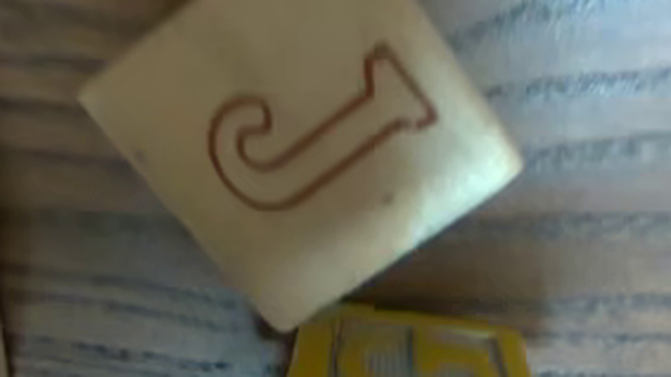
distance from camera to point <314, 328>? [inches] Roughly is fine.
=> 4 in
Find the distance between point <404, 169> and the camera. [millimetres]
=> 69 mm
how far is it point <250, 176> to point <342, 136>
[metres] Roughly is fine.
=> 0.01 m
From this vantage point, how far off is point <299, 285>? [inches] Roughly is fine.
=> 3 in
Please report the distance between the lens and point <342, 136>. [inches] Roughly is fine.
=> 3 in
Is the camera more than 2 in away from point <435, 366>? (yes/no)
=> yes
